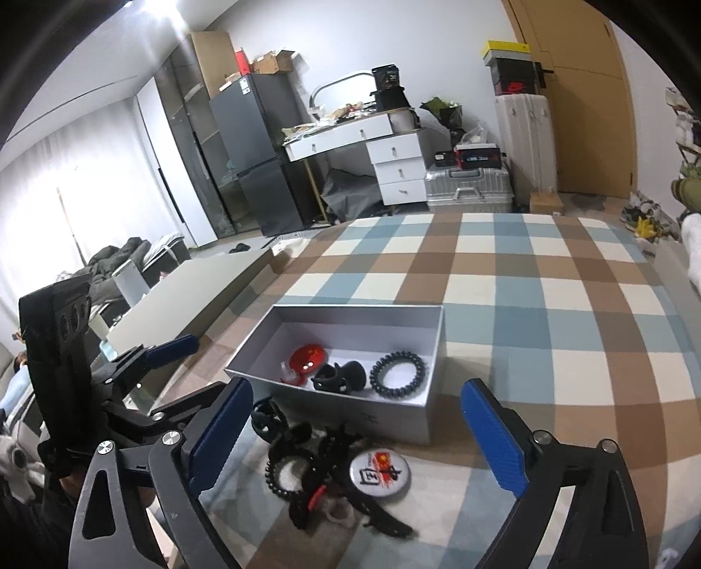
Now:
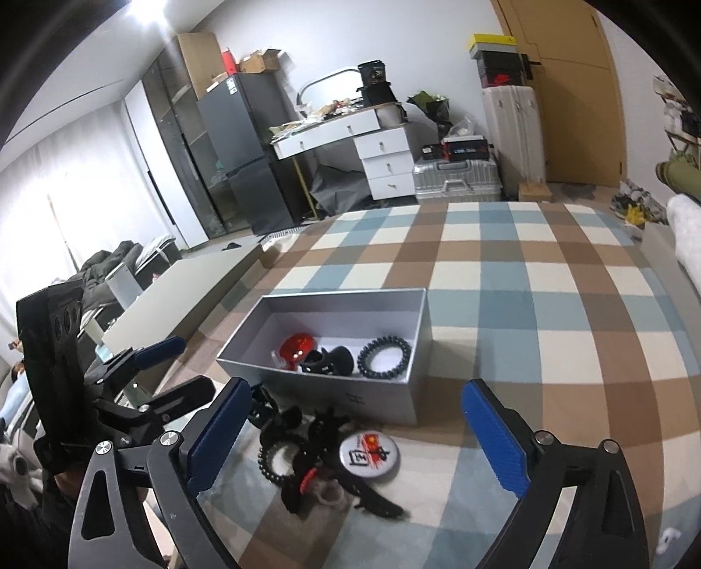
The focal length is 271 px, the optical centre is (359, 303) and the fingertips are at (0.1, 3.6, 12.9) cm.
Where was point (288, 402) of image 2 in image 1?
[298, 417]
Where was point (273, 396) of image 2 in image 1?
[282, 410]
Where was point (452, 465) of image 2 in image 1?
[463, 486]
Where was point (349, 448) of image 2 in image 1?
[360, 466]
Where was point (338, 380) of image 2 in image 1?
[351, 399]
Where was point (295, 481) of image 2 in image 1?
[303, 497]
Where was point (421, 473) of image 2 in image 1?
[432, 494]
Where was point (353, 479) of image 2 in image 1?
[363, 497]
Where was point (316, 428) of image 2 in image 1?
[327, 445]
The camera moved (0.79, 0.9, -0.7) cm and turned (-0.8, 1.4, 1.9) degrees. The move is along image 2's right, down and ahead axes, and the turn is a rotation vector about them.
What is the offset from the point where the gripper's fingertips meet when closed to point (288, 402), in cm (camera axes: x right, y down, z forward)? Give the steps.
Same point in image 1: (298, 417)
Lens distortion: too large to triangulate
Depth: about 23.1 cm
Right of the camera: about -6.5 cm
Down from the camera: about 9.1 cm
Offset = (right, down, depth) - fingertips = (-6.5, 9.1, 23.1) - (0.1, 3.6, 12.9) = (-6.6, 5.5, 10.2) cm
If I closed now, would that point be between the fingertips? no
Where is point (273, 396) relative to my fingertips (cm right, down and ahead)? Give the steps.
Same point in image 1: (282, 410)
Lens distortion: too large to triangulate
Depth: about 23.6 cm
Right of the camera: about -8.1 cm
Down from the camera: about 8.8 cm
Offset = (right, down, depth) - fingertips = (-8.1, 8.8, 23.6) - (0.1, 3.6, 12.9) = (-8.2, 5.2, 10.7) cm
If I closed now, would that point be between the fingertips? no
